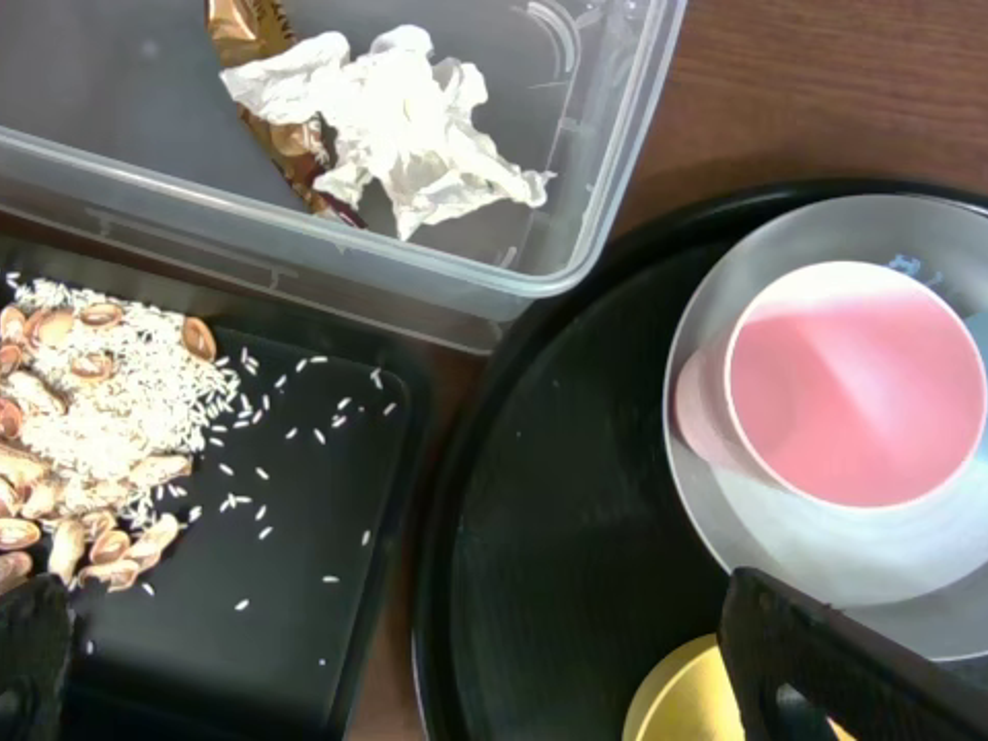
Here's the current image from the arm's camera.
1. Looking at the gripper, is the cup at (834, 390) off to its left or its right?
Right for the cup at (834, 390).
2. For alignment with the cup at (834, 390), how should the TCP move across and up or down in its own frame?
The alignment correction needed for the cup at (834, 390) in the end effector's frame is 16.6 centimetres to the right and 4.6 centimetres down.
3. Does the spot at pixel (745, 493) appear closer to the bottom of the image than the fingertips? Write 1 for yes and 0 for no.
0.
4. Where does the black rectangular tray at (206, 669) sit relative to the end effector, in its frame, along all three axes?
8.2 centimetres to the left, 16.4 centimetres down and 12.5 centimetres forward, gripper frame.
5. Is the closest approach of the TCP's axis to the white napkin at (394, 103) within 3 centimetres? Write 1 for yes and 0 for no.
0
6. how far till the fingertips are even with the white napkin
21.8 centimetres.
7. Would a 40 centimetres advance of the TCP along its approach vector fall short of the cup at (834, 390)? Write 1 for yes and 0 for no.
0
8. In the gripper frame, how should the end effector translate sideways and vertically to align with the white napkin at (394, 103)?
In the gripper's frame, pointing the fingers straight at the white napkin at (394, 103) calls for a shift of 0.3 centimetres to the left and 5.1 centimetres up.
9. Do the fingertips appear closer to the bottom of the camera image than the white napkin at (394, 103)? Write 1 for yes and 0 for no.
1.
